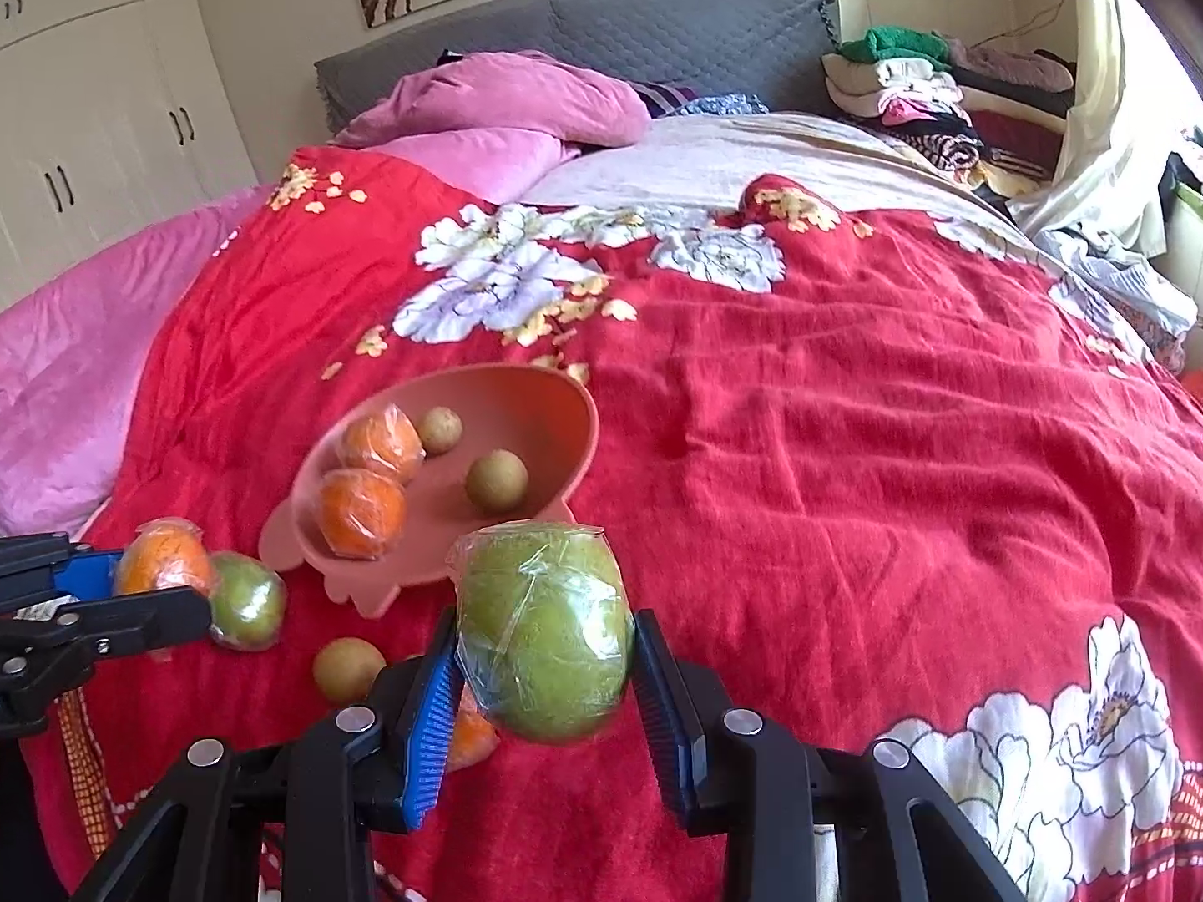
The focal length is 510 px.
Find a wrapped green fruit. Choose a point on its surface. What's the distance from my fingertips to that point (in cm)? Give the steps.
Where the fingertips would meet: pixel (552, 637), depth ≈ 12.9 cm
Wrapped green fruit: pixel (544, 630), depth ≈ 9.3 cm
Forward = object depth - fingertip depth = 9.3 - 12.9 = -3.6 cm
Right of the fingertips ≈ -0.2 cm
Down from the fingertips ≈ -1.2 cm
Distance = √(forward² + right² + down²) = √((-3.6)² + (-0.2)² + (-1.2)²) = 3.8 cm
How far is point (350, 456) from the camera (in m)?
0.23
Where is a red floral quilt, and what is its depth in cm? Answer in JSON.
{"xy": [845, 481], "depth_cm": 18.1}
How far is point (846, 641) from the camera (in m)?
0.13
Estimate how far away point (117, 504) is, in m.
0.32
